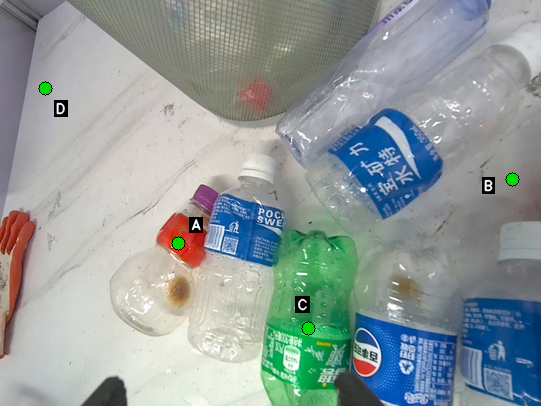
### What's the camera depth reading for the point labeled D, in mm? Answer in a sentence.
The photo places the point labeled D at a depth of 548 mm.

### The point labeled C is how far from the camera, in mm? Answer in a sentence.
The point labeled C lies at roughly 209 mm from the camera.

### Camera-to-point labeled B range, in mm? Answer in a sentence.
Looking through the camera, the point labeled B is about 240 mm away.

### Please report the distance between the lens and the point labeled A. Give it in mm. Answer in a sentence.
The point labeled A appears at a camera distance of 278 mm.

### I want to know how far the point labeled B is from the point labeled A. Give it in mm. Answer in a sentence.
The estimated distance from the point labeled A to the point labeled B is 260 mm.

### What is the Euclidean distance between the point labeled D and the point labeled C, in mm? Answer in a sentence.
The 3D distance between the point labeled D and the point labeled C comes to 642 mm.

